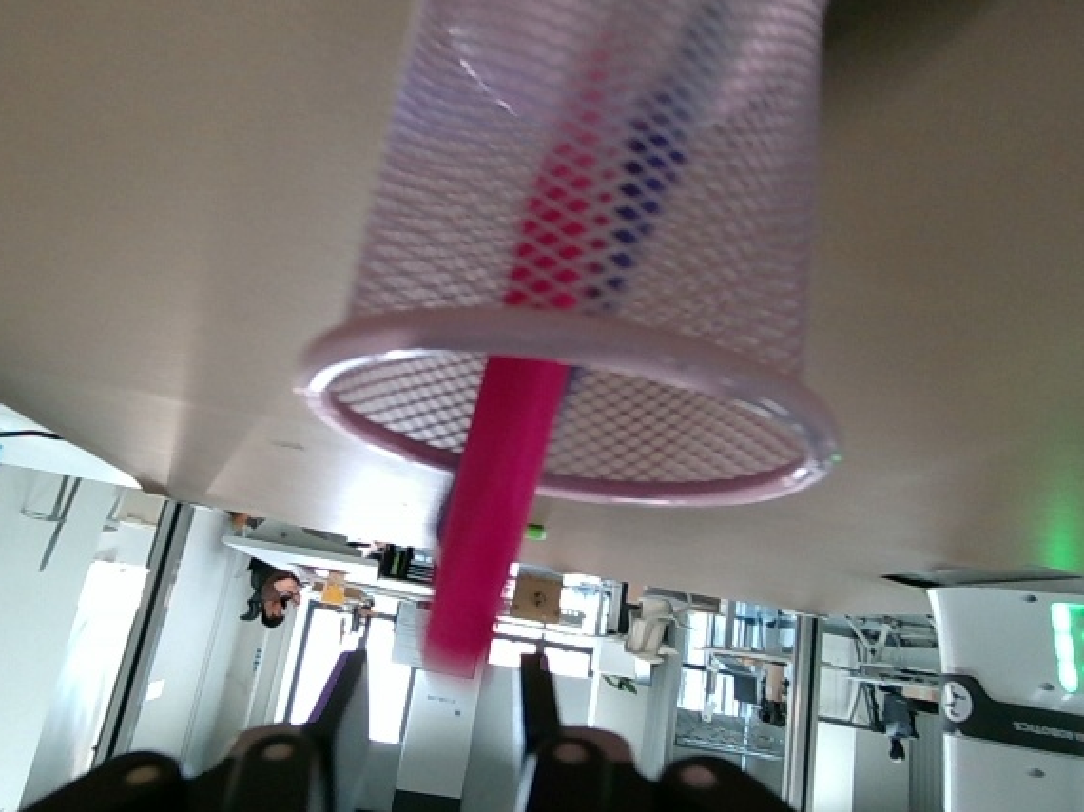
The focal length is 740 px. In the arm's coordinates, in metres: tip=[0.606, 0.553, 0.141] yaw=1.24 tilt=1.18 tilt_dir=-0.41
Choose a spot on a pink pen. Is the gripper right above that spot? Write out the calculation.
Pink pen: pixel (501, 483)
Going straight down, the gripper lands at: (540, 163)
Error right in the image: about 0.005 m (measured in the arm's xy plane; from this camera angle, the point appears left of the landing spot)
Error up in the image: about 0.053 m (measured in the arm's xy plane; from this camera angle, the point appears below the landing spot)
Image right, in the arm's axes = (cos(yaw), sin(yaw)) = (cos(1.24), sin(1.24)) = (0.325, 0.946)
Image up, in the arm's axes = (-sin(yaw), cos(yaw)) = (-0.946, 0.325)
Move = error right * image right + error up * image up = 0.005 * (0.325, 0.946) + 0.053 * (-0.946, 0.325) = (-0.049, 0.022) m
New position = tip + move = (0.606, 0.553) + (-0.049, 0.022) = (0.557, 0.575) m
Length of the move = sqrt((-0.049)^2 + 0.022^2) = 0.054 m
Lined up (within 0.02 m)? 0.054 >= 0.02, so no
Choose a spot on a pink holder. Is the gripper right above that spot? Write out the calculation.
Pink holder: pixel (584, 255)
Going straight down, the gripper lands at: (540, 163)
Error right in the image: about 0.012 m
Error up in the image: about 0.085 m (measured in the arm's xy plane; from this camera angle, the point appears below the landing spot)
Image right, in the arm's axes = (cos(yaw), sin(yaw)) = (cos(1.24), sin(1.24)) = (0.325, 0.946)
Image up, in the arm's axes = (-sin(yaw), cos(yaw)) = (-0.946, 0.325)
Move = error right * image right + error up * image up = 0.012 * (0.325, 0.946) + 0.085 * (-0.946, 0.325) = (-0.077, 0.039) m
New position = tip + move = (0.606, 0.553) + (-0.077, 0.039) = (0.529, 0.592) m
Length of the move = sqrt((-0.077)^2 + 0.039^2) = 0.086 m
Lined up (within 0.02 m)? 0.086 >= 0.02, so no
